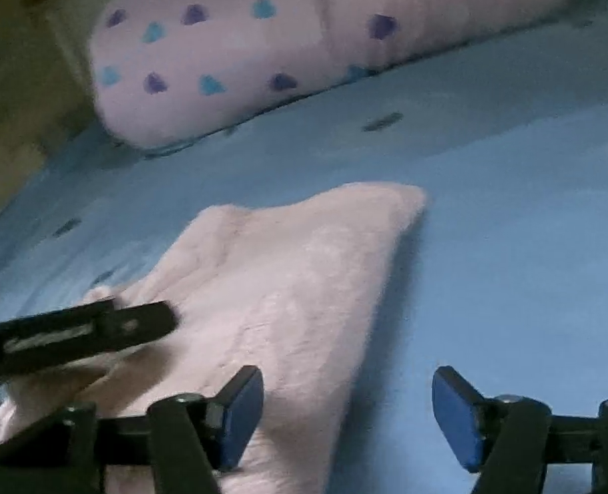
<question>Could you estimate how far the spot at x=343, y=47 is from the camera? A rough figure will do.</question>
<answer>The camera is 0.72 m from the spot at x=343, y=47.</answer>
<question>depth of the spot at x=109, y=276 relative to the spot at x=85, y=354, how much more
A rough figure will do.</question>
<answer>By about 0.33 m.</answer>
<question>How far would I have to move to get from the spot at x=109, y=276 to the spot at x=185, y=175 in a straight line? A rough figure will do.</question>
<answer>Close to 0.28 m.</answer>
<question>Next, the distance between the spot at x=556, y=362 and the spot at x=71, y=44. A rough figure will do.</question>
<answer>Somewhere around 1.76 m.</answer>
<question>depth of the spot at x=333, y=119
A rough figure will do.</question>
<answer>Its depth is about 0.67 m.</answer>
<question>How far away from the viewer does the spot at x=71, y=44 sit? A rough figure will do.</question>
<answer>About 1.48 m from the camera.</answer>
